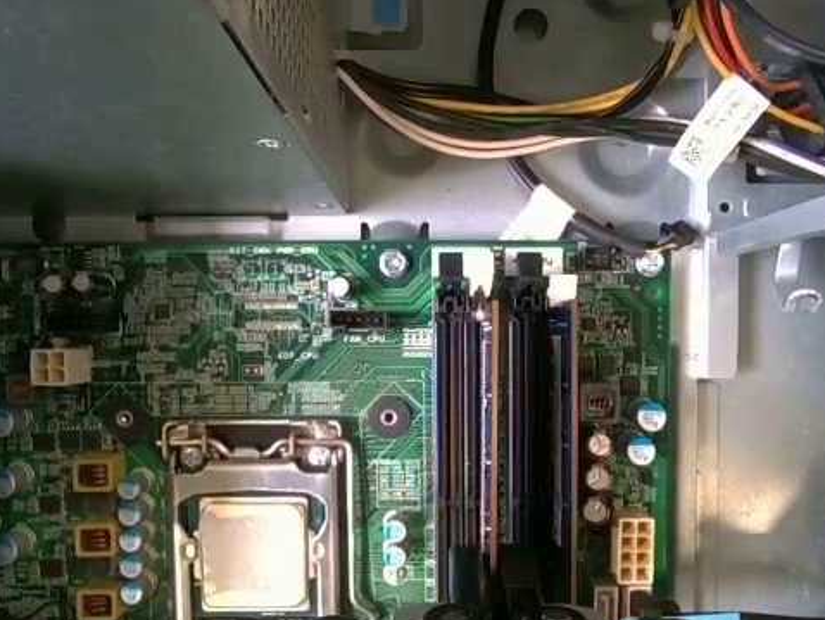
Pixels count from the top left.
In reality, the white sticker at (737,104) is 0.012 m wide.
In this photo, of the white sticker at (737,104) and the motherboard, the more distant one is the motherboard.
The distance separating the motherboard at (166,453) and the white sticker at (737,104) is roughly 0.173 m.
